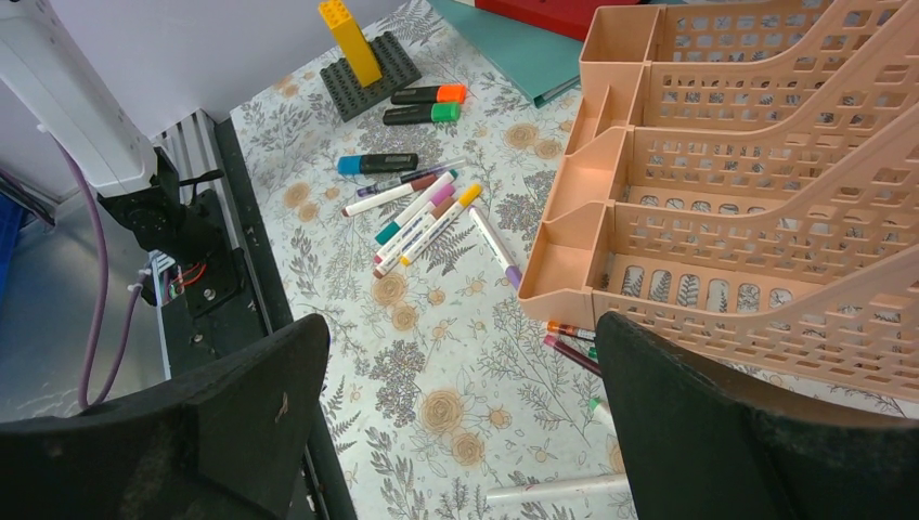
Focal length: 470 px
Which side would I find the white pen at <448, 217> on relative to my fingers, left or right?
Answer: left
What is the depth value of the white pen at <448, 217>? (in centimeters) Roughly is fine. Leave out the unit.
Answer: 52
